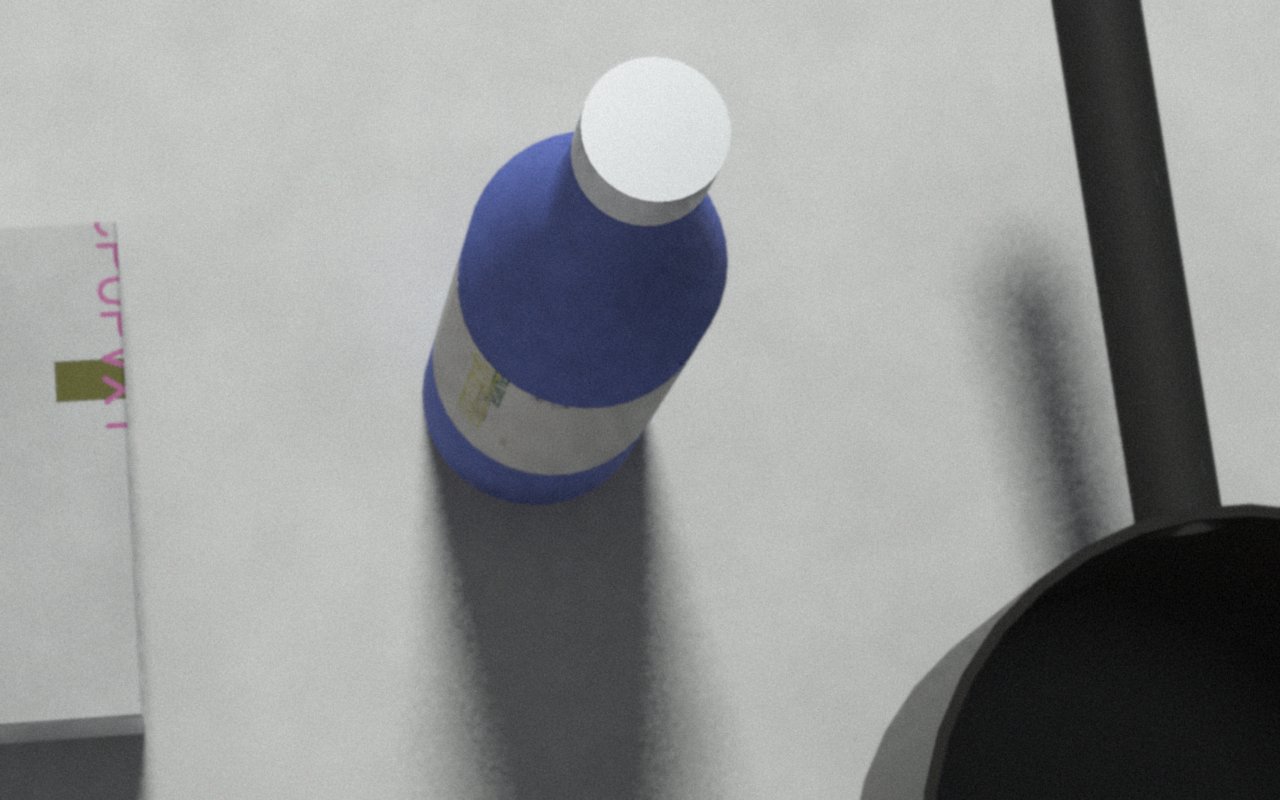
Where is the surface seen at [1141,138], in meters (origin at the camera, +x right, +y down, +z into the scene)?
(0.122, -0.064, 0.765)

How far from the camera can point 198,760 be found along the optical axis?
2.658 feet

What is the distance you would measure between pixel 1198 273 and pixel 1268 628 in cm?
10.2

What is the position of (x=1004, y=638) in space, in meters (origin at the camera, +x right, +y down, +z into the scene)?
(0.098, 0.064, 0.843)

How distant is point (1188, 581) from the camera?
33.01 inches

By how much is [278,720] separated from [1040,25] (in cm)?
29.0

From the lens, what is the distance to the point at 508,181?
698 mm

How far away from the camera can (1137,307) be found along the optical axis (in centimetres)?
76.4

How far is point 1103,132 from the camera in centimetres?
76.6

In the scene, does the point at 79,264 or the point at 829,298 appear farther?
the point at 829,298

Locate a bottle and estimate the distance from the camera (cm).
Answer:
(582,289), 67.5 cm

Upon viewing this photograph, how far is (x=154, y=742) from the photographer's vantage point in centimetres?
81.0

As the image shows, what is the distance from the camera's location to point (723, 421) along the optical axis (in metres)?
0.850

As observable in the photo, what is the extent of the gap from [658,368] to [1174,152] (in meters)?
0.241

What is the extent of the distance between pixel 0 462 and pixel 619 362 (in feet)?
0.593

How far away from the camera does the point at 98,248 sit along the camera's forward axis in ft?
2.634

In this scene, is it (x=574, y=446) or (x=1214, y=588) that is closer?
(x=574, y=446)
